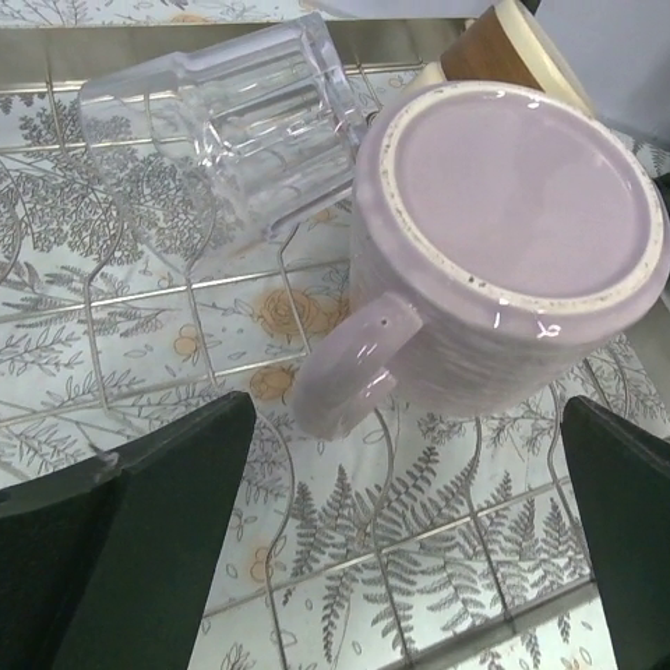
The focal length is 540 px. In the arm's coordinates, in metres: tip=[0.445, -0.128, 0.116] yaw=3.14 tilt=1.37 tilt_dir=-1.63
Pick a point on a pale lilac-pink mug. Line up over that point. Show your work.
Pale lilac-pink mug: at (512, 236)
Going straight down, the gripper lands at: (343, 494)
Offset right in the image ≈ 0.026 m
Offset up in the image ≈ 0.044 m
Image right, in the arm's axes = (cos(yaw), sin(yaw)) = (cos(3.14), sin(3.14)) = (-1.000, 0.002)
Image up, in the arm's axes = (-sin(yaw), cos(yaw)) = (-0.002, -1.000)
Move = offset right × image right + offset up × image up = 0.026 × (-1.000, 0.002) + 0.044 × (-0.002, -1.000) = (-0.026, -0.044) m
Target = tip + move = (0.445, -0.128) + (-0.026, -0.044) = (0.419, -0.172) m
Length of the move = √((-0.026)² + (-0.044)²) = 0.051 m
Lined up to begin with (within 0.02 m)? 0.051 ≥ 0.02, so no
